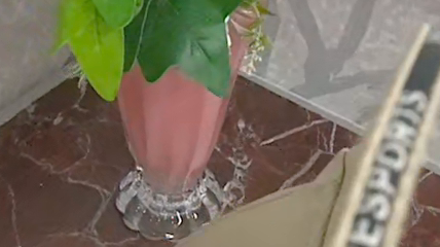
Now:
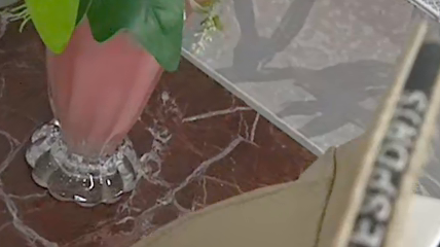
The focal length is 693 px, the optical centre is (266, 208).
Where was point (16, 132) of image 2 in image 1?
[105, 183]
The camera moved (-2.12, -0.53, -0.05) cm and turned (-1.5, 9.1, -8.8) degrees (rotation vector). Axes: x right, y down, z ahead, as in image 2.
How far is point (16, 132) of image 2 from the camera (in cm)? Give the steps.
In image 1: (105, 183)
Lens distortion: small
Without the rotation = (105, 183) rotated by (1.5, -9.1, 8.8) degrees = (-9, 129)
Shift in x = -9 - 16 = -25 px
Pixels from centre = -9 - 266 = -275 px
Depth = (focal length * move right - pixels from centre * move ahead) / shift = (693 * (-2.12) - (-275) * (-0.05)) / (-25) = (-1469.16 - 13.75) / (-25) = -1482.91 / (-25) = 59.3 cm
